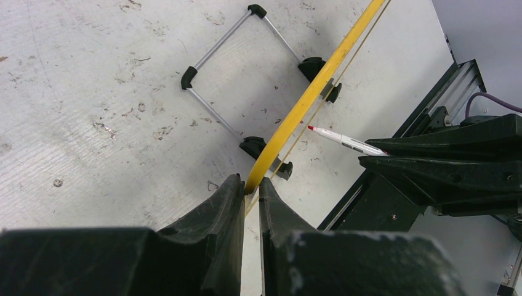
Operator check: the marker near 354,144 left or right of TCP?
Right, I think.
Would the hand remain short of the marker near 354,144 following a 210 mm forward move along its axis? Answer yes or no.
no
